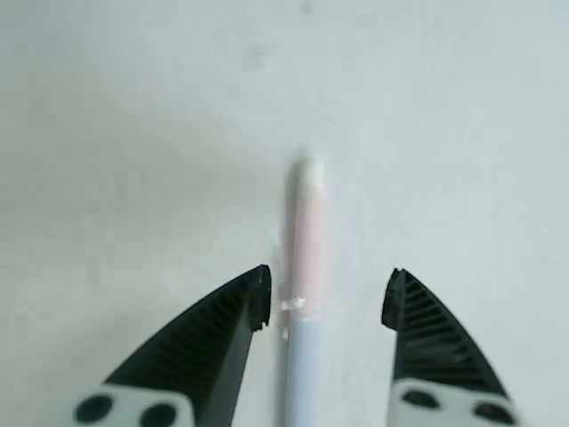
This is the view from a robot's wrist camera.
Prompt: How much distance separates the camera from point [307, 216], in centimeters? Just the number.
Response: 18.5

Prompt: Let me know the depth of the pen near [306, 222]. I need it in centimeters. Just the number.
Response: 18.5

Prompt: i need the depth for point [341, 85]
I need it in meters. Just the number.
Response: 0.190

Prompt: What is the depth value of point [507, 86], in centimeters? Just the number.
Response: 20.9

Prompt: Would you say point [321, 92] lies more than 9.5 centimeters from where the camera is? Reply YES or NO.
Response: YES

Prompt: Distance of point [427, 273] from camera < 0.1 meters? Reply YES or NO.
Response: NO

